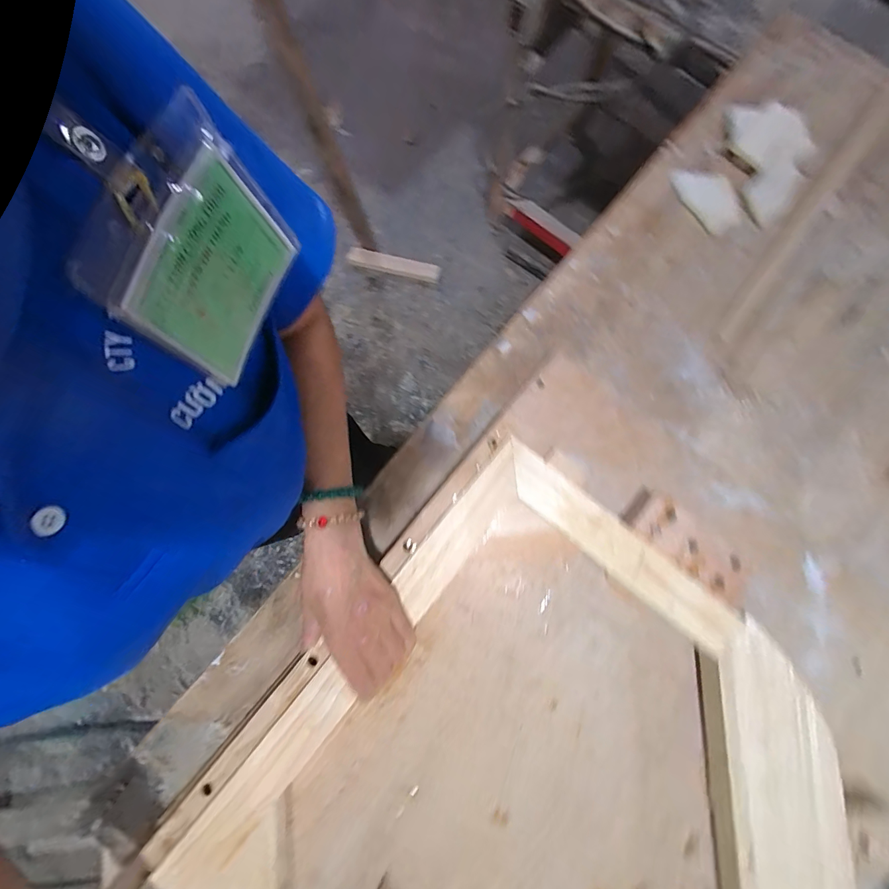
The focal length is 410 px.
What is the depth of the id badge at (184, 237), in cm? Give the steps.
Edges: (194, 93), (74, 287)
Real span ≈ 10.5 cm
Span in pixels = √((194 - 74)² + (287 - 93)²) = 228 px
Distance from the camera = focal length · real span / span in pixels = 410 · 10.5 / 228 = 18.9 cm
